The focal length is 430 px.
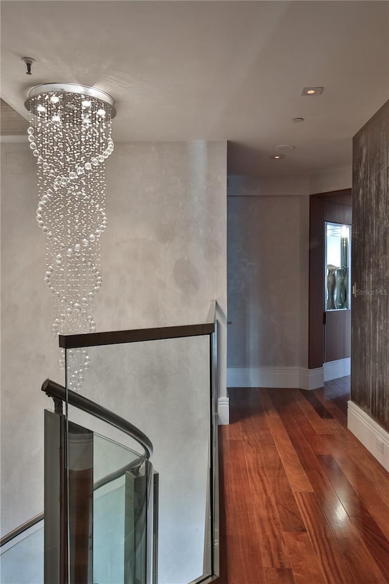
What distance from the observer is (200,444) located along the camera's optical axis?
212cm

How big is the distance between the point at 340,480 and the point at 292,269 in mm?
3057

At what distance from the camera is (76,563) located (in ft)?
4.48

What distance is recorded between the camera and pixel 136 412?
4.99 ft

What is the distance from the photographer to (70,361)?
1234 millimetres

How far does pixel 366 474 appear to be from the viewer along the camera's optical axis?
9.80 feet

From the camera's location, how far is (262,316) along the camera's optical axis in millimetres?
5570

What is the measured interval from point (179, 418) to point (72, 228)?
9.05 ft

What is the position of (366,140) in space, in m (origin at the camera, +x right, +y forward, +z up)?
(1.39, 3.51, 1.23)

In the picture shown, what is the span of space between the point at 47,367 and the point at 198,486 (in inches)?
100

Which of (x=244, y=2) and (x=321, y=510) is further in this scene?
(x=321, y=510)

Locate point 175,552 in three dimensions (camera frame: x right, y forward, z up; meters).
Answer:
(-0.09, 2.22, -1.33)

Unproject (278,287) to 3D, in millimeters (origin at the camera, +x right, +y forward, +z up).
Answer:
(1078, 5559, 58)

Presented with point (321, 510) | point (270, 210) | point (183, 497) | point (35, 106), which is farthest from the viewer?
point (270, 210)

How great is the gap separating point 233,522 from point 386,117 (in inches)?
113

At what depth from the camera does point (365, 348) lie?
3500 mm

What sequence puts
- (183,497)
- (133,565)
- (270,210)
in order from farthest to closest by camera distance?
(270,210) > (183,497) > (133,565)

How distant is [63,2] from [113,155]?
86.9 inches

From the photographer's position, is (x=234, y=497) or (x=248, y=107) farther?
(x=248, y=107)

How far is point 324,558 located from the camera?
2098mm

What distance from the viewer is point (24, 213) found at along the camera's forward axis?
4293 mm

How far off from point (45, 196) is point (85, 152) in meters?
0.52

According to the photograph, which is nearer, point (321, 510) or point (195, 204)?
point (321, 510)
